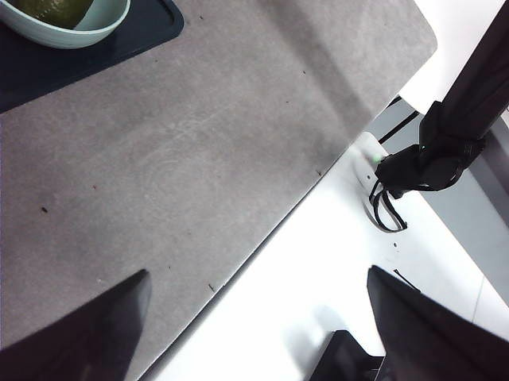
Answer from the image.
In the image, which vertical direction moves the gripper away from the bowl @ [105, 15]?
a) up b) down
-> b)
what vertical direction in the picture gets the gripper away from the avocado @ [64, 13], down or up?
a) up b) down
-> b)
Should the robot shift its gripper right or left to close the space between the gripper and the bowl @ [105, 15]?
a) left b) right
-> a)
